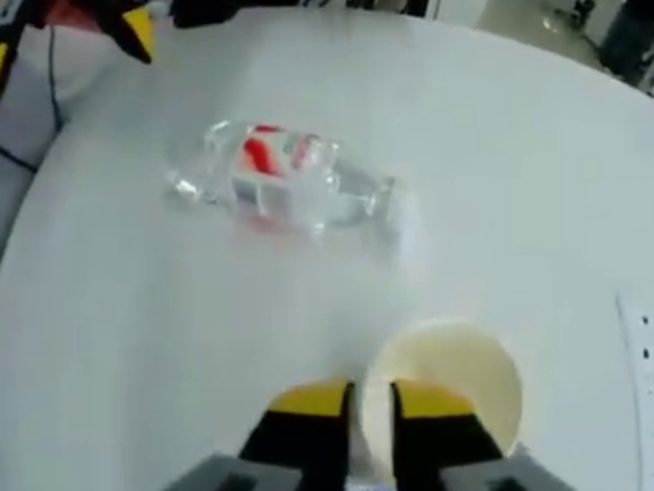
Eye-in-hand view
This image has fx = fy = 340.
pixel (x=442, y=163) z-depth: 10.6 in
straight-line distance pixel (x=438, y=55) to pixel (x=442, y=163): 7.9 in
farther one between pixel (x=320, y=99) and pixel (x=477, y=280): pixel (x=320, y=99)
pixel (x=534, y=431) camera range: 6.5 in
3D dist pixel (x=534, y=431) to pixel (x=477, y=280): 4.6 in
